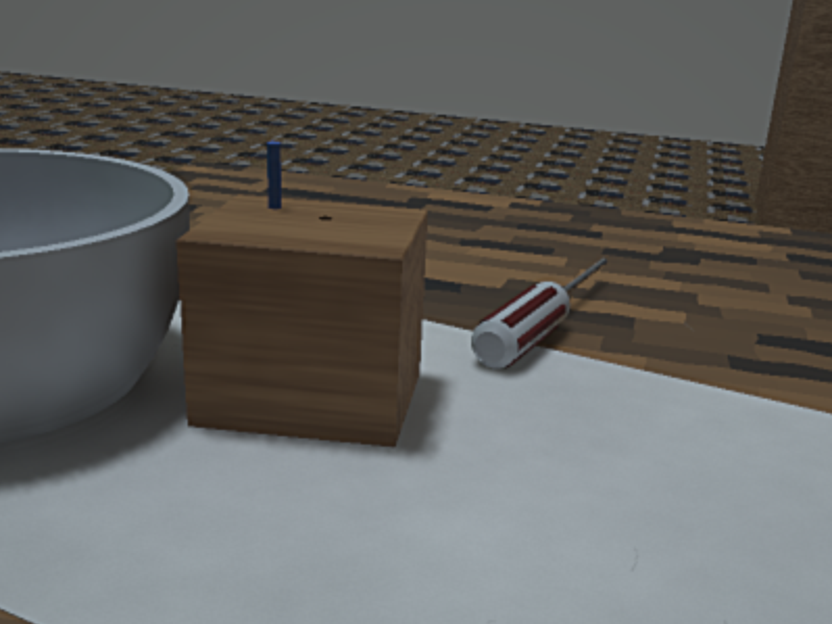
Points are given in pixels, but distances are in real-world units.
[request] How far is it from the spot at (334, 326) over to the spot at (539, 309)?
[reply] 4.5 in.
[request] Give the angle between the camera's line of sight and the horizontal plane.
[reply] 20 deg.
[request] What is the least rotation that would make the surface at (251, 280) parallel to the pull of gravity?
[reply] 0 deg.
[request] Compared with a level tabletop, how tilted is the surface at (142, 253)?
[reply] 88 deg.
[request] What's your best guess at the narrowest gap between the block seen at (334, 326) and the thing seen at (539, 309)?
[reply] 0.8 in.
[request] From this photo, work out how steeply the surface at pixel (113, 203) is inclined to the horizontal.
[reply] 84 deg.
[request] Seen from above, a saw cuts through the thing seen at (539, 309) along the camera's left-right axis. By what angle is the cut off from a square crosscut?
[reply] 28 deg.
